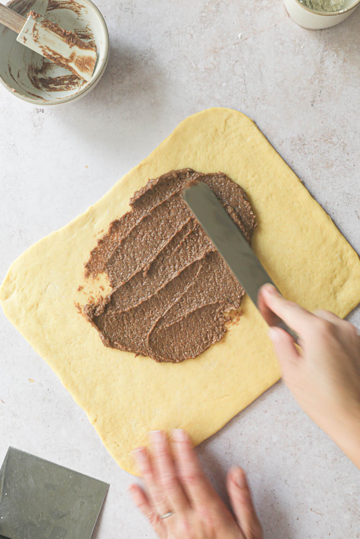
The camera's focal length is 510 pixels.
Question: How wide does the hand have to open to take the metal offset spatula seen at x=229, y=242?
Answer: ~30 mm.

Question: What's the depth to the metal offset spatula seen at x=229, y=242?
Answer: ~545 mm.

